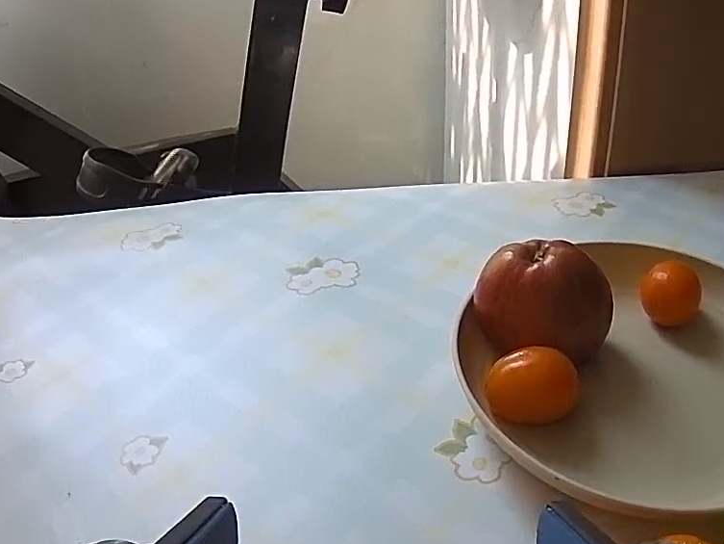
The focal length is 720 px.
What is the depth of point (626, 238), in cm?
46.5
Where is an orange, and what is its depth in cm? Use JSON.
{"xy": [528, 388], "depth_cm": 31.4}
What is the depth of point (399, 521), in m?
0.296
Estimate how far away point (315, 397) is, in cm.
35.4
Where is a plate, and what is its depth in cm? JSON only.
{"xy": [710, 414], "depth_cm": 33.0}
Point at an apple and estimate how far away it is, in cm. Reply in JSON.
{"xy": [538, 293], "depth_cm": 33.1}
